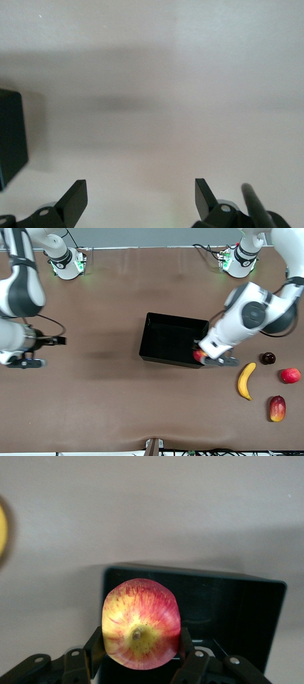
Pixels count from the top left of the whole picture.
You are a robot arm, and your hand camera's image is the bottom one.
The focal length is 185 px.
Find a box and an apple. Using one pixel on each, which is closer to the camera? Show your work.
Box: pixel (228, 598), depth ≈ 42.4 cm
Apple: pixel (140, 623), depth ≈ 13.7 cm
Compare the depths: 13.7 < 42.4
Answer: apple
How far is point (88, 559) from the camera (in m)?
0.369
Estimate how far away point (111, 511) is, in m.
0.356
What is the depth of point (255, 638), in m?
0.380
